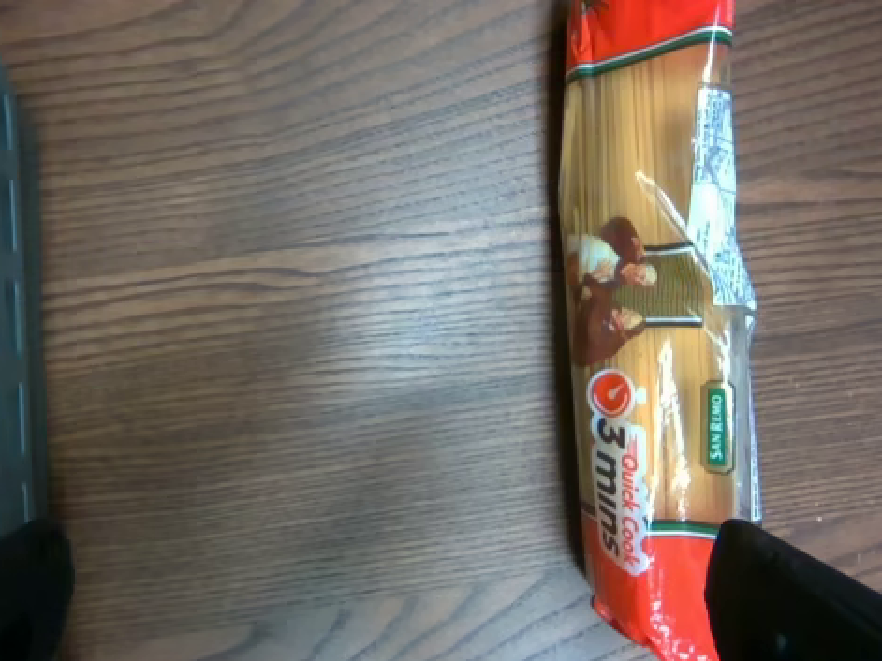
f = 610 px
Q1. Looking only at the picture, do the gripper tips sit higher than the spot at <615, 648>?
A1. yes

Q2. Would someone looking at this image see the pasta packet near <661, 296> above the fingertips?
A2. yes

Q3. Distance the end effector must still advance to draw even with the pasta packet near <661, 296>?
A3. 13.7cm

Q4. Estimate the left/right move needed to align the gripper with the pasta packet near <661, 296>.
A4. 10.5cm right

